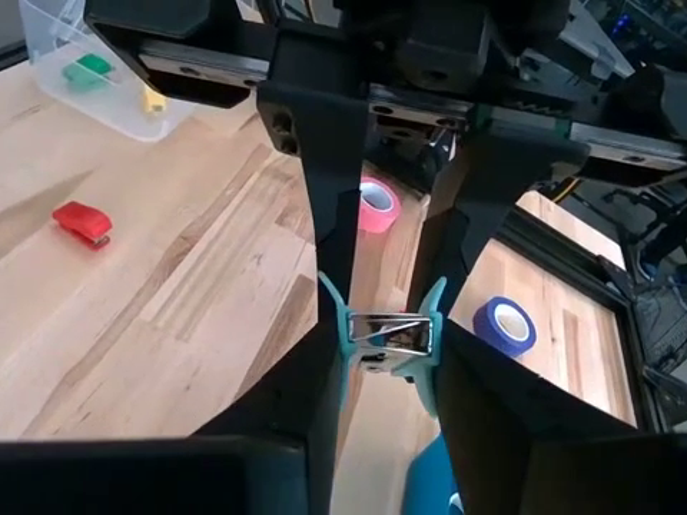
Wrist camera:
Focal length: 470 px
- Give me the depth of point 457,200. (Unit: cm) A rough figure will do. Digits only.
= 13
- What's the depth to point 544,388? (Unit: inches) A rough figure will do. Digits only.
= 3
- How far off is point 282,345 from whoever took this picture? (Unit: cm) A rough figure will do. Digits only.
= 37
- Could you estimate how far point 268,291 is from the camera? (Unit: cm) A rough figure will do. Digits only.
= 39
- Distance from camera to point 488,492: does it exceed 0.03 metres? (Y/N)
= Y
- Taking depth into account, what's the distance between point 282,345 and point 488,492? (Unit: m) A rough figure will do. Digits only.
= 0.31
